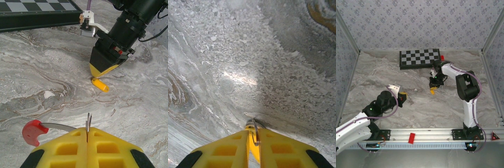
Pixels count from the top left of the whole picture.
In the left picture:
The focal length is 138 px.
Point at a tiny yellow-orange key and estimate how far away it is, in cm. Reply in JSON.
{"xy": [99, 85], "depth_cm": 33.6}
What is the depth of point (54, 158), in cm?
5.8
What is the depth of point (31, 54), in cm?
32.6
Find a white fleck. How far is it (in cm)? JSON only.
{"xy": [48, 93], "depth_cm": 28.2}
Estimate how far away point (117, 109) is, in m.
0.320
